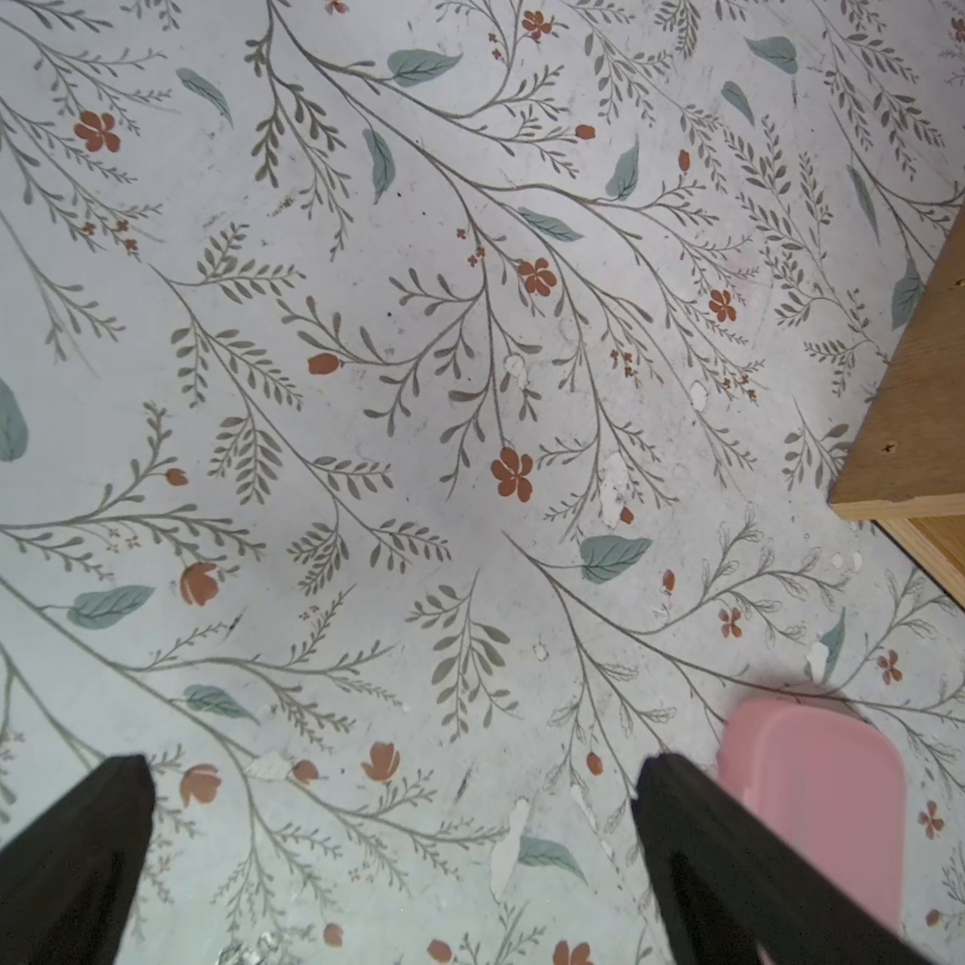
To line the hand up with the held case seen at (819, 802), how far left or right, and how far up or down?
Right by 16.1 cm, down by 11.4 cm.
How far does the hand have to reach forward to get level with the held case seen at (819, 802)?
Around 7.2 cm.
